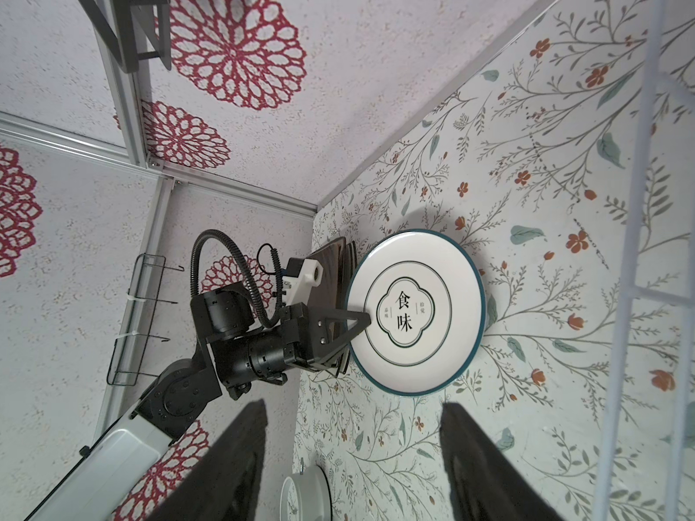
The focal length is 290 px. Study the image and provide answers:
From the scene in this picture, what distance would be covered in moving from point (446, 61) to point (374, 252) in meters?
0.278

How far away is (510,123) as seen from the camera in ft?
1.004

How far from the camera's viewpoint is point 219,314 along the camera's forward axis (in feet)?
1.188

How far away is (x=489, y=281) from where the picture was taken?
11.80 inches

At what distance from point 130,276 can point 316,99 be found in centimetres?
52.7

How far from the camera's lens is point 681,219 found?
18.3cm

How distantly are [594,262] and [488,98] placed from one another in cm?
21.4

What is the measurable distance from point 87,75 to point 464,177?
0.602 meters

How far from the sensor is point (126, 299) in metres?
0.631

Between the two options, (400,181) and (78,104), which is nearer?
(400,181)

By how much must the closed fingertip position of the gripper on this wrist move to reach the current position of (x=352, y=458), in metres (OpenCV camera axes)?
(0.007, 0.243, 0.371)

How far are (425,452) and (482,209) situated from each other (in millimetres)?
270

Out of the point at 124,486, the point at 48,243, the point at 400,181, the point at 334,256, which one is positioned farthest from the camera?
the point at 48,243

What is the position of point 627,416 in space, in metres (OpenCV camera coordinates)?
(0.188, 0.098, 0.193)

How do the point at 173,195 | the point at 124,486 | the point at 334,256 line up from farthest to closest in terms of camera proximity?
1. the point at 173,195
2. the point at 334,256
3. the point at 124,486

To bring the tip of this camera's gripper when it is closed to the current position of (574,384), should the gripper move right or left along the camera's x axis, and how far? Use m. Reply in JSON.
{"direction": "right", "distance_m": 0.173}

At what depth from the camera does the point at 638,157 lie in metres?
0.205

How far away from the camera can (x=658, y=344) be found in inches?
7.27

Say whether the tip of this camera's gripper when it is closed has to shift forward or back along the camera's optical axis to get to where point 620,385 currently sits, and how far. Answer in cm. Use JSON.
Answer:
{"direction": "forward", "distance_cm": 10.1}

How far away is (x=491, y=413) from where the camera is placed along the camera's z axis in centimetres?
27.6

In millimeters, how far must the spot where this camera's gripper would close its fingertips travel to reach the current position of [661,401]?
216

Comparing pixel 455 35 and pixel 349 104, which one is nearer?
pixel 455 35

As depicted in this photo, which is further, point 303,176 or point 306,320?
point 303,176

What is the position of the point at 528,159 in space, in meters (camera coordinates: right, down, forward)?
(0.179, -0.094, 0.281)

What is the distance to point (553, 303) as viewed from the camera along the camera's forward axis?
0.243 meters

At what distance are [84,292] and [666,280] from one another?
2.787ft

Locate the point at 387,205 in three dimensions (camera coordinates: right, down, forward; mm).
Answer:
(69, -88, 493)
